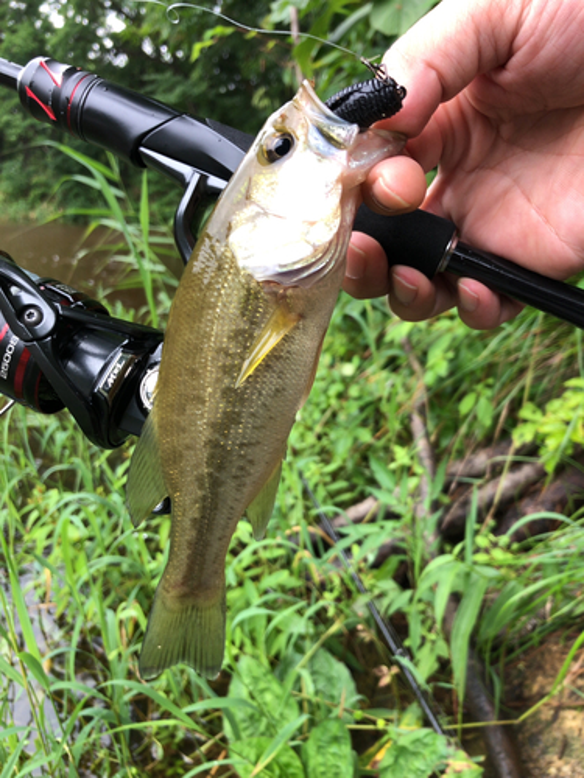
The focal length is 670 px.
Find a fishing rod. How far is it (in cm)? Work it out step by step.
Position in the image: (382, 623)
Edges: (301, 473), (447, 735)
Size in pixels = sqrt((447 - 301)^2 + (735 - 473)^2) = 300 px
Real size: about 30.0 cm
Distance = focal length * real size / size in pixels = 670 * 30.0 / 300 = 67.0 cm
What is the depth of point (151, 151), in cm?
52.5
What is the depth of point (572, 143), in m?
0.59
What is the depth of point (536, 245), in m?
0.61
